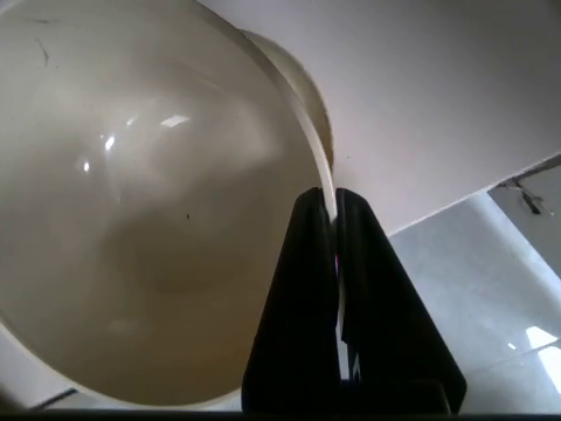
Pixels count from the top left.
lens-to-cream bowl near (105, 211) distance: 19.8 cm
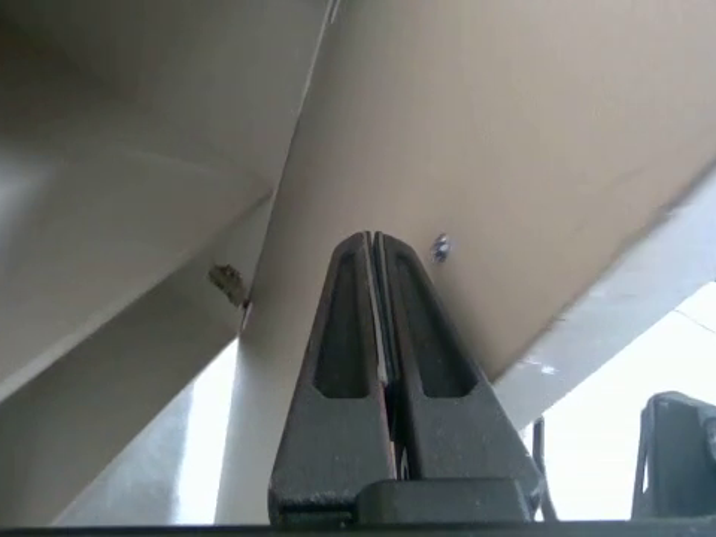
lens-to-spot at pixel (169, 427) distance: 71.3 cm
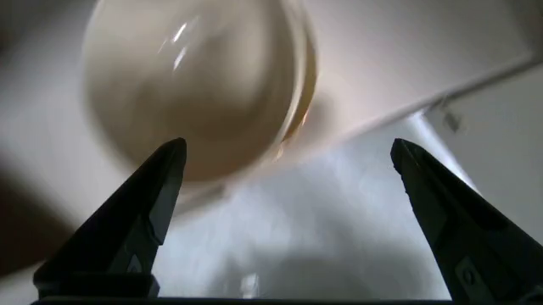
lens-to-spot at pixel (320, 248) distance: 65.9 cm
